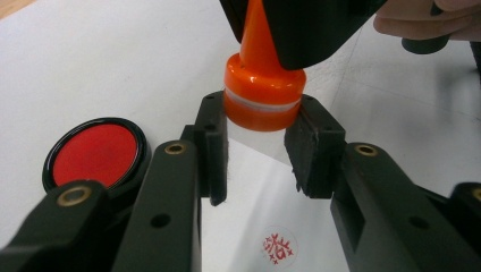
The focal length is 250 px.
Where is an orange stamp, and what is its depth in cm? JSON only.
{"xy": [261, 95], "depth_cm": 7.7}
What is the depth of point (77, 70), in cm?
23.7
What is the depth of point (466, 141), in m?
0.182
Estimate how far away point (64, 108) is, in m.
0.210
